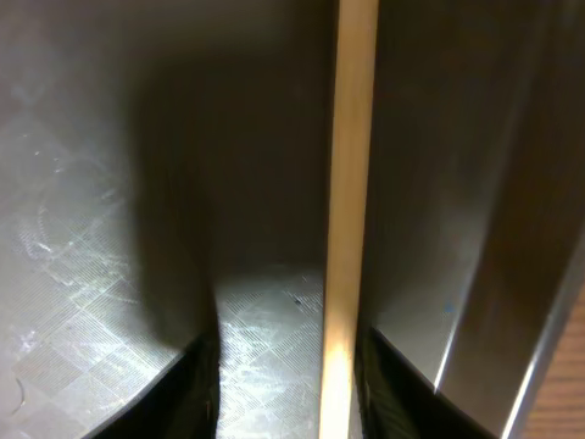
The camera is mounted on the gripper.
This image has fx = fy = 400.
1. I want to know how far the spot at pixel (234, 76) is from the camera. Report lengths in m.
0.077 metres
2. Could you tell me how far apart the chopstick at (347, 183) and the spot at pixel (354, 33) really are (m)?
0.029 metres
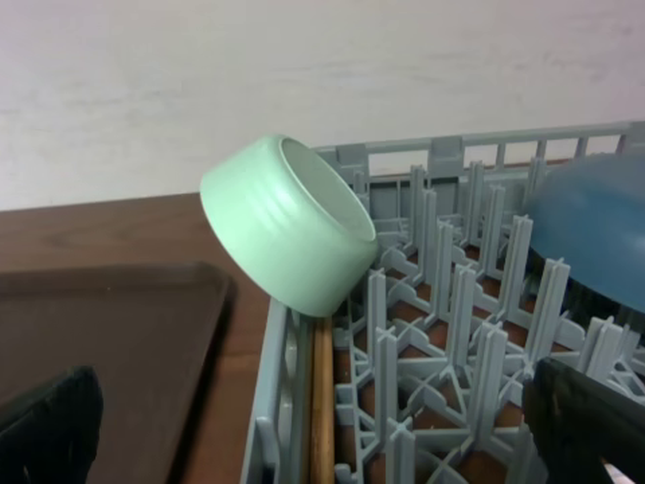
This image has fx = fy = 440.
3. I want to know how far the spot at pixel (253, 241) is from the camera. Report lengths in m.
0.212 metres
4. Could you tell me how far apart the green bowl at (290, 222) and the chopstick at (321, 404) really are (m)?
0.117 metres
